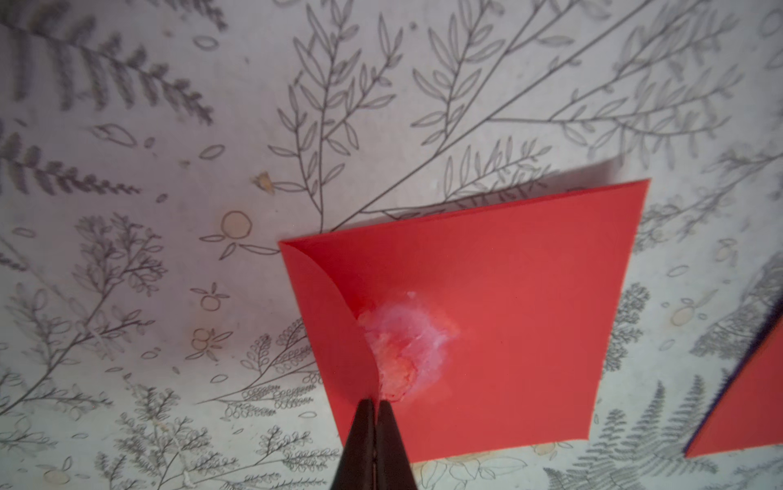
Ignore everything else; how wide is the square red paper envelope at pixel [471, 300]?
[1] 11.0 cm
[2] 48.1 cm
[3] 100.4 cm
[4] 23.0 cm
1
